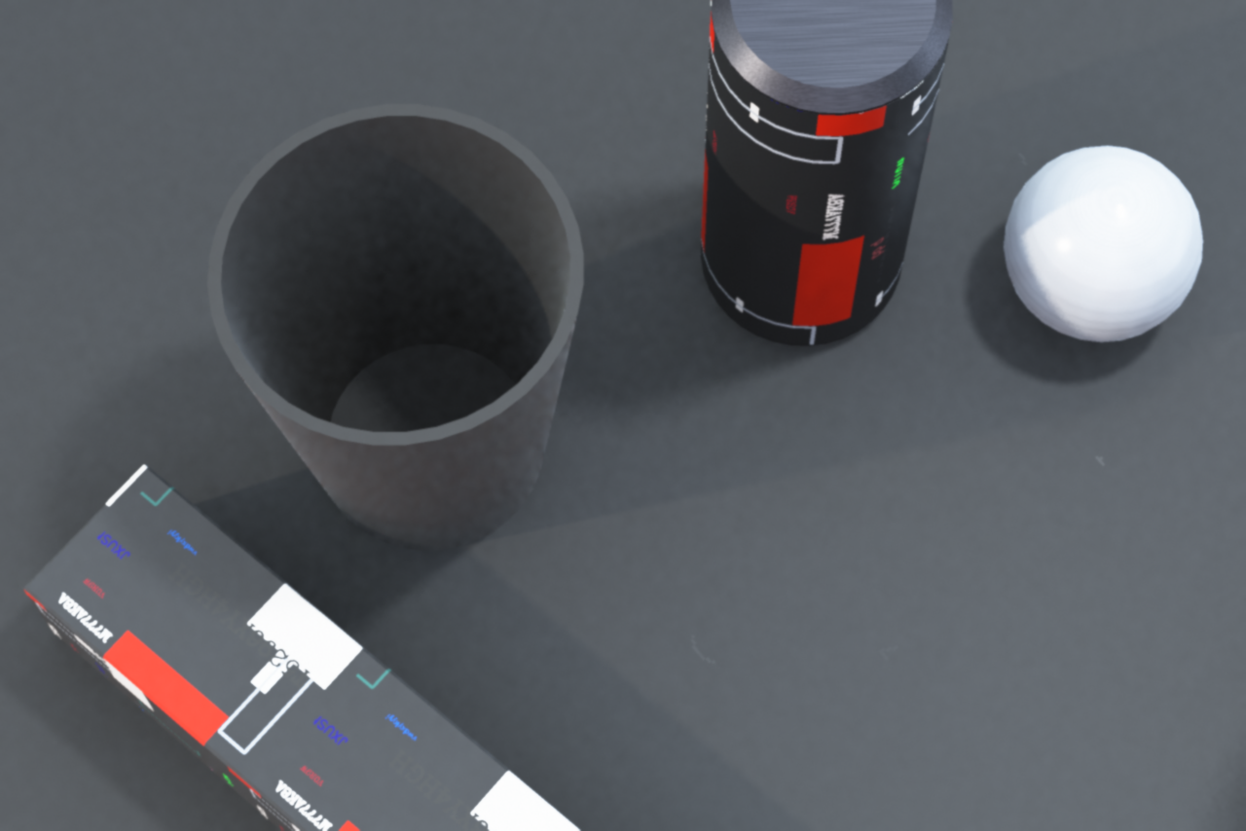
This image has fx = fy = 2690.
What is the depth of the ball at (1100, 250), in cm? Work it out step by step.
True size ≈ 4.9 cm
Endpoints: (1072, 336), (1134, 151)
Size in the image = √((1134 - 1072)² + (336 - 151)²) = 195 px
Depth = focal length · true size / size in the image = 2690 · 4.9 / 195 = 67.6 cm
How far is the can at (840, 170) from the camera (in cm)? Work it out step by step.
True size ≈ 5.1 cm
Endpoints: (705, 165), (920, 174)
Size in the image = √((920 - 705)² + (174 - 165)²) = 215 px
Depth = focal length · true size / size in the image = 2690 · 5.1 / 215 = 63.8 cm
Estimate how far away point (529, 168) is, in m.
0.60
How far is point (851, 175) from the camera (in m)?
0.61
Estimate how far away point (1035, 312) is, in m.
0.68
